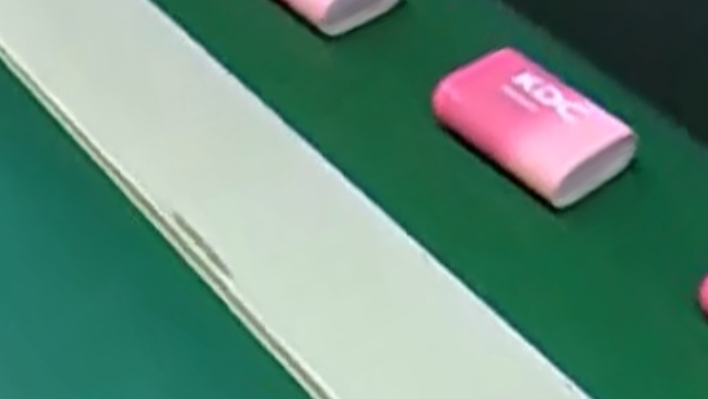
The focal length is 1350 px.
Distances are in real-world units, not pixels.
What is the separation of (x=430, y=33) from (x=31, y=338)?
166 mm

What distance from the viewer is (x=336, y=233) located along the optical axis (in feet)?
1.34

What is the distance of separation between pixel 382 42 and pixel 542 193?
3.42 inches

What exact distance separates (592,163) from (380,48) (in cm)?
8.9

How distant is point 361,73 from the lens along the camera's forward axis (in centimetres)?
42.7

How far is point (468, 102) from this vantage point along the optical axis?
1.257 ft

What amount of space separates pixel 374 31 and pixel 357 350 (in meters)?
0.10

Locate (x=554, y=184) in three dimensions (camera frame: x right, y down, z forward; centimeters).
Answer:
(5.4, -0.4, 36.7)

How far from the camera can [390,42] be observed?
1.395ft

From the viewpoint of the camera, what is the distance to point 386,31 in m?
0.43

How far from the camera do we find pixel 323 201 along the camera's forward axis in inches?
15.97

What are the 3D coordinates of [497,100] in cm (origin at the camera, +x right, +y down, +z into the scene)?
(4.1, -2.8, 38.4)

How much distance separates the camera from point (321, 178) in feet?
1.32

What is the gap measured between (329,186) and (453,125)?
4.3cm

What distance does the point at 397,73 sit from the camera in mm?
423

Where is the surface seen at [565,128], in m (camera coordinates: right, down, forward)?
(0.058, -0.020, 0.374)

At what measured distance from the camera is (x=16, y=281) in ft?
1.43
